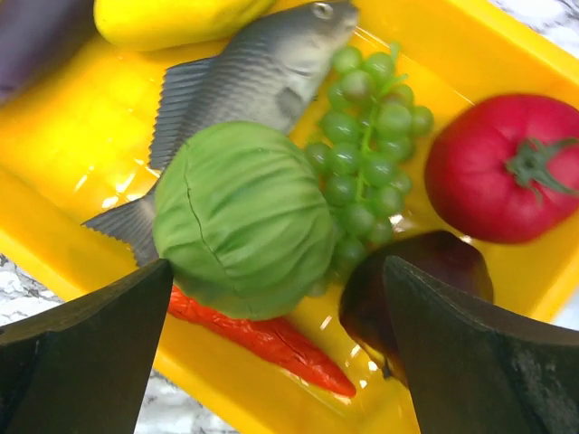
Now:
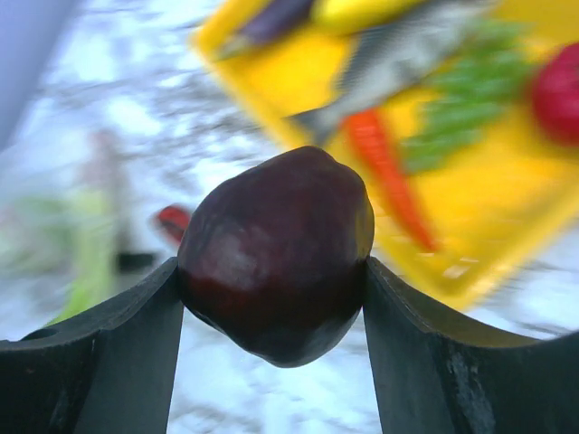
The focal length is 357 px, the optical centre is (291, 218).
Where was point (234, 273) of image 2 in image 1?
moved
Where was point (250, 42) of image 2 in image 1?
out of view
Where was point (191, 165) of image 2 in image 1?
out of view
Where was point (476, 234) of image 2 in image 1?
hidden
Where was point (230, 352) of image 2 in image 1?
on the gripper
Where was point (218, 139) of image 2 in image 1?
out of view
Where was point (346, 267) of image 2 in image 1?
moved
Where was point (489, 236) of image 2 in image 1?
hidden
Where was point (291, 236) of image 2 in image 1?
moved
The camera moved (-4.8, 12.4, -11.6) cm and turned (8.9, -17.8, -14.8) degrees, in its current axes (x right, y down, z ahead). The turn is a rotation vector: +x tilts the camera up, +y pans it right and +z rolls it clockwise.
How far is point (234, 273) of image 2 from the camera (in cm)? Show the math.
Same point in image 1: it moved, so can't triangulate
Depth by eye ~ 10.6 cm
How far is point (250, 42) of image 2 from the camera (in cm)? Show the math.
Same point in image 1: out of view, so can't triangulate
Depth by eye ~ 38.1 cm
